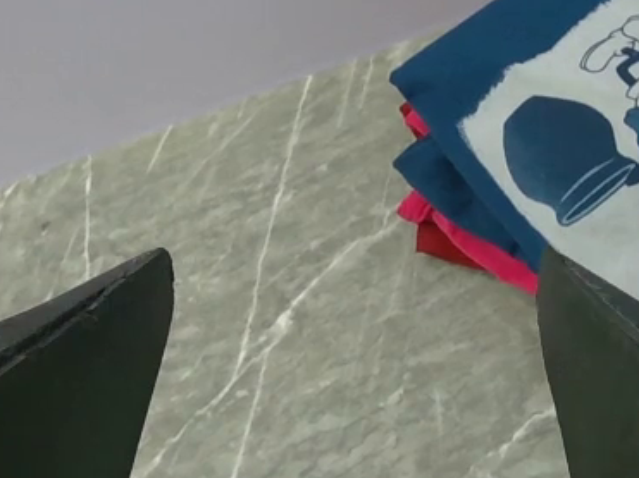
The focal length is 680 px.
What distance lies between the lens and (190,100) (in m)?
0.668

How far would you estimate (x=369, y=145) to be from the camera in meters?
0.556

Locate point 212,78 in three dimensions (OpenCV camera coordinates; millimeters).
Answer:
(-102, -155, 651)

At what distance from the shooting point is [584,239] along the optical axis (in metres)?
0.335

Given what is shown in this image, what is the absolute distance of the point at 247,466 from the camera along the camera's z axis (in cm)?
42.7

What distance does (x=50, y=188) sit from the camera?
0.689m

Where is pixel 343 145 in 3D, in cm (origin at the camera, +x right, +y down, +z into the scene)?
(2.1, -7.9, 56.8)

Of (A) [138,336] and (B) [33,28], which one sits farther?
(B) [33,28]

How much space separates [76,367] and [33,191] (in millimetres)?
643

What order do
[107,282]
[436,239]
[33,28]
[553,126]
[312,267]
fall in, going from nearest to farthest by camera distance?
[107,282]
[553,126]
[436,239]
[312,267]
[33,28]

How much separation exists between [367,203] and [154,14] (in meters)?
0.264

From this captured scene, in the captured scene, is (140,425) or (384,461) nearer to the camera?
(140,425)

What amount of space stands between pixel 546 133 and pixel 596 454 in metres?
0.276

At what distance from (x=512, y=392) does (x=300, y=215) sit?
22.2 cm

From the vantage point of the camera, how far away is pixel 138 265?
0.138 metres

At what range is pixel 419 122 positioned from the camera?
0.443 metres

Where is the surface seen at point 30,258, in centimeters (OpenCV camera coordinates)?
(-25.9, 1.7, 63.4)

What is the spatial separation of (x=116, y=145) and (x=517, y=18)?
44.6cm

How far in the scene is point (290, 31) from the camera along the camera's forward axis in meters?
0.618

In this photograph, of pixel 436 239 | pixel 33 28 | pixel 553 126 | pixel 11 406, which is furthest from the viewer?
pixel 33 28

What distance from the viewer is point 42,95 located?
0.655m

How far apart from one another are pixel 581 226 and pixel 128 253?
386 millimetres

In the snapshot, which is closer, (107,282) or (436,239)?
(107,282)
